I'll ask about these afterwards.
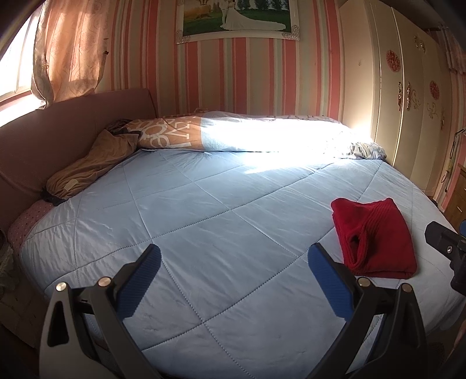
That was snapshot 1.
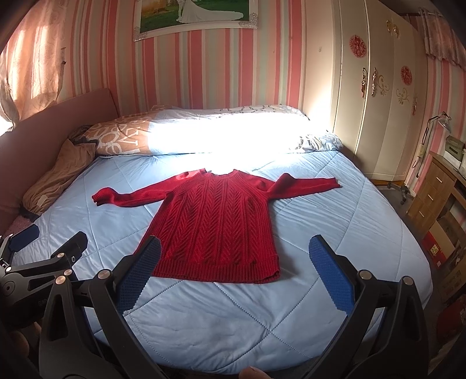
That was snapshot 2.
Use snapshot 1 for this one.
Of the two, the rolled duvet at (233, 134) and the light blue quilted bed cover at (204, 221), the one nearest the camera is the light blue quilted bed cover.
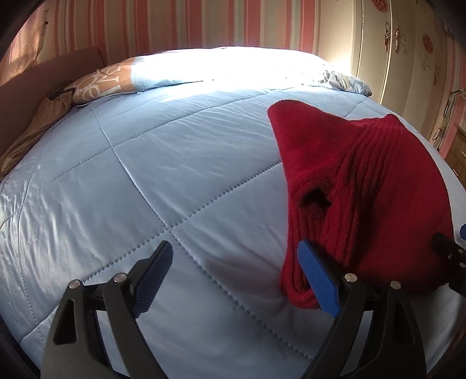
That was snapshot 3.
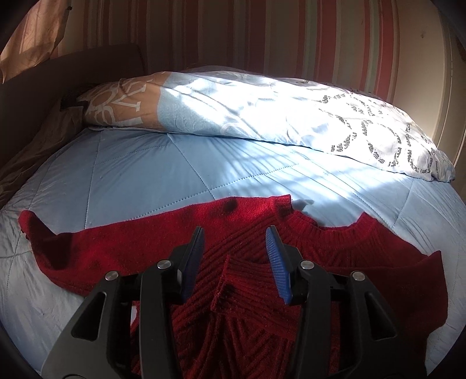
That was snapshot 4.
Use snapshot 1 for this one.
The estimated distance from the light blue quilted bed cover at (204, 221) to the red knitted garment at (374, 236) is 439 mm.
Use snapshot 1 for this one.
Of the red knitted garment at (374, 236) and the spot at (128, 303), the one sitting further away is the red knitted garment at (374, 236).
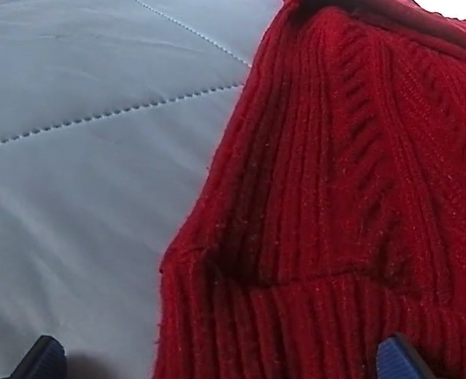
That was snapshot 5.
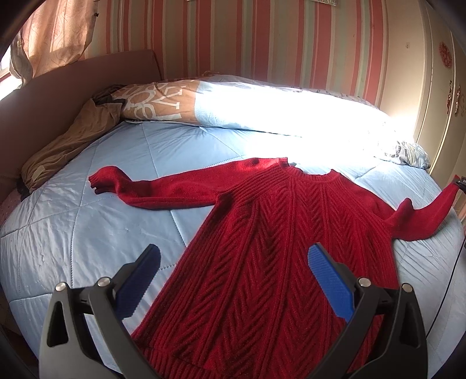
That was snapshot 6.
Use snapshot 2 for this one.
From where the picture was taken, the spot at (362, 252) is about 435 mm away.
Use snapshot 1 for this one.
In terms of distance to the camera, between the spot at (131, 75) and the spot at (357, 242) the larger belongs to the spot at (131, 75).
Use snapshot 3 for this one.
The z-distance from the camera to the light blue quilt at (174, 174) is 214 mm.
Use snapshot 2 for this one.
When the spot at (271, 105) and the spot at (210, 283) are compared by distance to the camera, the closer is the spot at (210, 283).
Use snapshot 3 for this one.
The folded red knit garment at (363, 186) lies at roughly 100 mm from the camera.
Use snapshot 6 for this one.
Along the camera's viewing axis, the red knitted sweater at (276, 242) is 297 mm out.
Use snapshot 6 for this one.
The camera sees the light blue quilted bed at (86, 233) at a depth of 285 mm.
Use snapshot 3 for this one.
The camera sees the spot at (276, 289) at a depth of 115 mm.
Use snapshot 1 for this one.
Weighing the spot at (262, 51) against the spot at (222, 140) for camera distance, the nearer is the spot at (222, 140).
